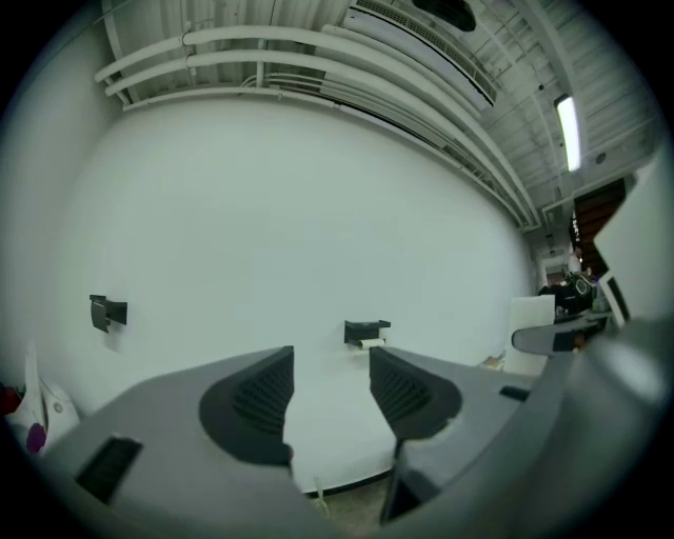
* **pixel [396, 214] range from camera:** 0.875 m
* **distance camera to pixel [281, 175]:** 0.683 m
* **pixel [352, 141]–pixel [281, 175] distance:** 0.574 m
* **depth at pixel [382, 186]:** 0.885 m
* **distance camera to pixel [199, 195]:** 0.540 m
